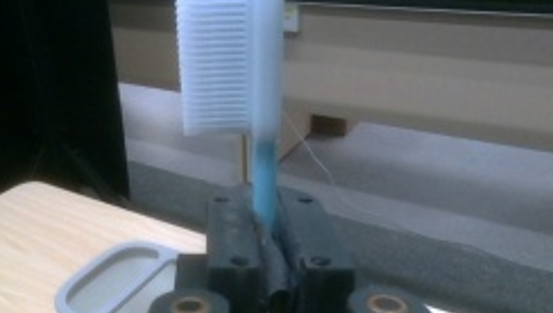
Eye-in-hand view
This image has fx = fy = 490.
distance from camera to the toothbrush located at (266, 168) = 0.09 m
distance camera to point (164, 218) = 1.72 m
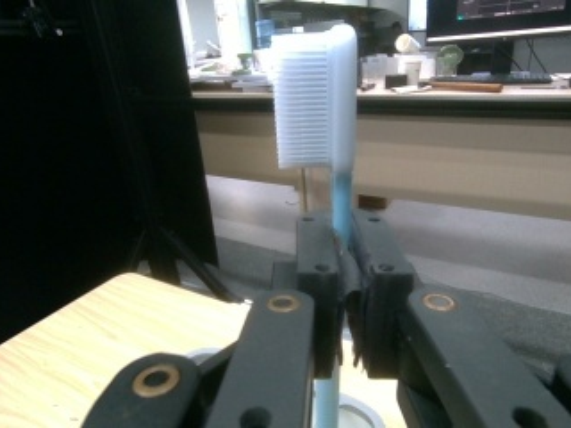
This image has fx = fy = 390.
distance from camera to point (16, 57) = 1.06 m
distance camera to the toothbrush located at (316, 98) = 0.09 m
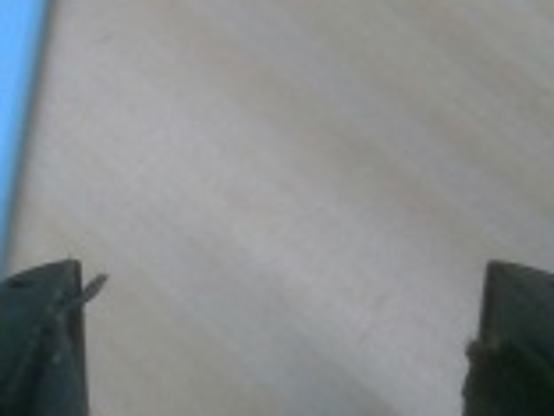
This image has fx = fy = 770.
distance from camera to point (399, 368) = 0.17 m
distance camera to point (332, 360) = 0.17 m
